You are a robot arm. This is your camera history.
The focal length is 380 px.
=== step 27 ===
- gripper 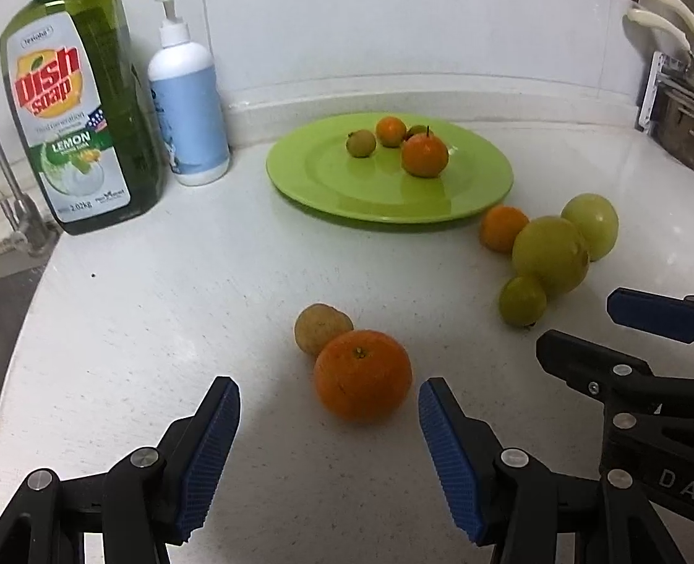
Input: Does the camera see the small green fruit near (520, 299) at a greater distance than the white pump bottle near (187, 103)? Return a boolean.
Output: false
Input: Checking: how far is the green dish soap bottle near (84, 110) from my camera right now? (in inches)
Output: approximately 8.6 inches
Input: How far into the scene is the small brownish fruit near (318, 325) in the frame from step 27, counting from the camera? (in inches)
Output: approximately 7.1 inches
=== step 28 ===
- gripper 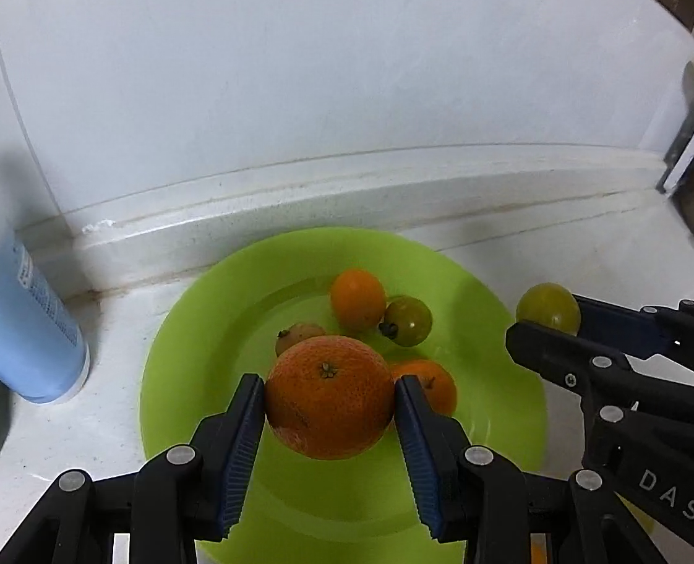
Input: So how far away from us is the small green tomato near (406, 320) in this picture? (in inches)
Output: approximately 8.2 inches
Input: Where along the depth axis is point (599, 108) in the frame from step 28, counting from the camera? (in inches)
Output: approximately 11.2 inches
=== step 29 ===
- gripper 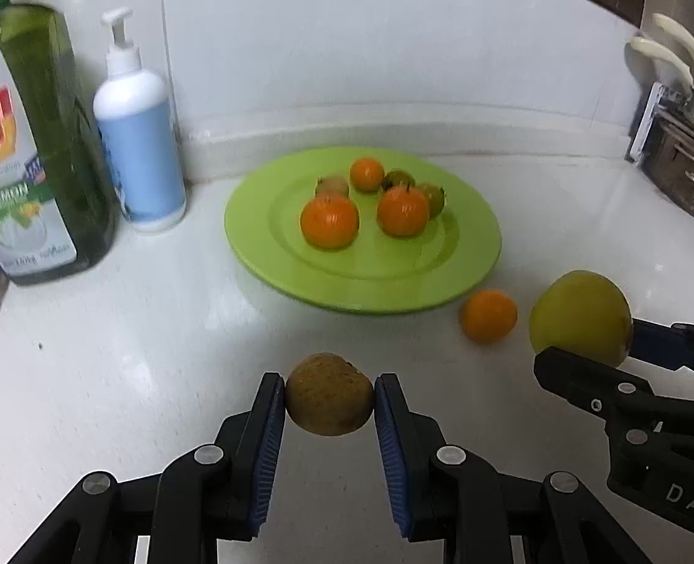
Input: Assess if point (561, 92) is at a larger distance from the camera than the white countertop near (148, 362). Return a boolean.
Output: true
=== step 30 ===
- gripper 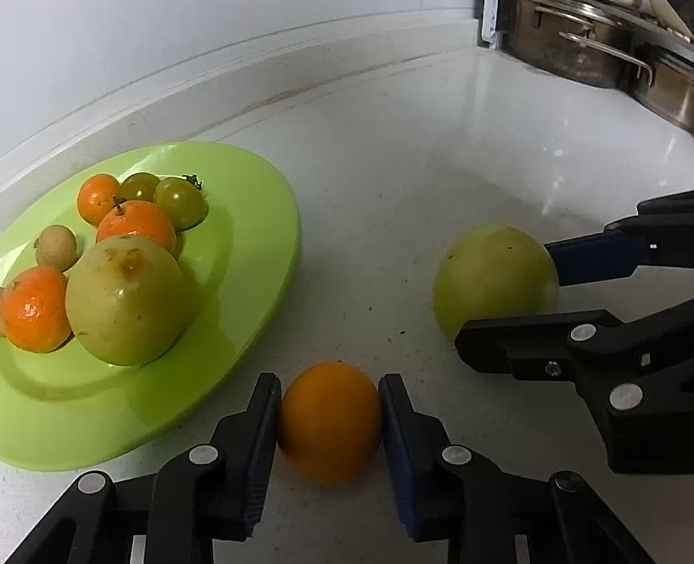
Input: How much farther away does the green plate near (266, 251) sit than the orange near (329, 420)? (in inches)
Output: approximately 2.6 inches
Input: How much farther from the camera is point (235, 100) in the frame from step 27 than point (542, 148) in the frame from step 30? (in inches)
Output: 4.6 inches
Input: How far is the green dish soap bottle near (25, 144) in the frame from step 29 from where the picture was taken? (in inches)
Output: approximately 6.6 inches
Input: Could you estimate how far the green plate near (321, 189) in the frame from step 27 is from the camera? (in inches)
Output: approximately 11.6 inches
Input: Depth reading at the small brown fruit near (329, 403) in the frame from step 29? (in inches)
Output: approximately 4.2 inches
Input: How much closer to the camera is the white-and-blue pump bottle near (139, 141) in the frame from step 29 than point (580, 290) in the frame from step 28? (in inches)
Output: 1.8 inches
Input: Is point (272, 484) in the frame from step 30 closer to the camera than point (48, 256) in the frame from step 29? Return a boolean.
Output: true
